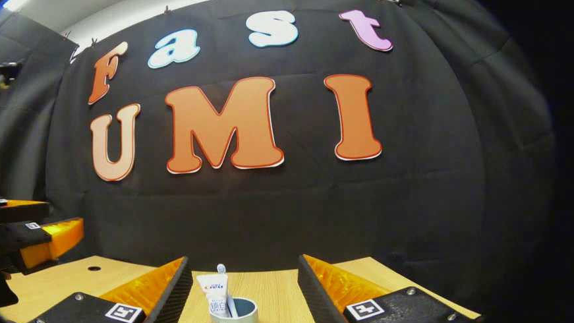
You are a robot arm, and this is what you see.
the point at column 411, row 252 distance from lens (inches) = 23.7
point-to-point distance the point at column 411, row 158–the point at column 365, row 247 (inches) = 14.0
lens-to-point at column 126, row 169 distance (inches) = 23.8
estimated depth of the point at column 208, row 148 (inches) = 23.8
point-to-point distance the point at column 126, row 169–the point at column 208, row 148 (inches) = 13.6
